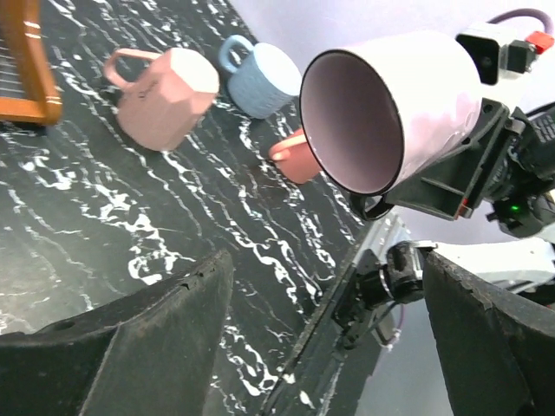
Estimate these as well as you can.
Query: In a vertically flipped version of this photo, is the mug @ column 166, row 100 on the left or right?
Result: left
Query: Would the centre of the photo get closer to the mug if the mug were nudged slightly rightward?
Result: yes
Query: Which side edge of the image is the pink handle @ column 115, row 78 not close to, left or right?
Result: right
